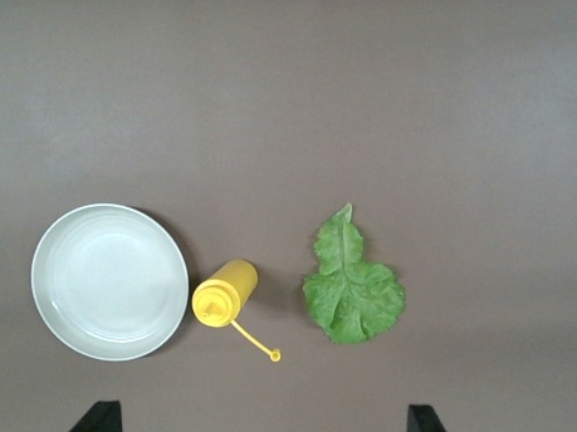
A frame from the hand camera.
how far between the spot at (293, 194) and the spot at (531, 124)
Answer in centimeters. Roughly is fine. Spell it out.
twenty-nine centimetres
i need the depth for the spot at (473, 361)
Answer in centimeters. Roughly is fine. Spell it out.
sixty centimetres
The spot at (531, 124) is how far from the camera? Answer in centimeters. Roughly is fine. Spell it out.
fifty-seven centimetres
What's the camera's distance to the spot at (397, 146)? Answer in centimeters. Roughly is fine. Spell it out.
fifty-nine centimetres
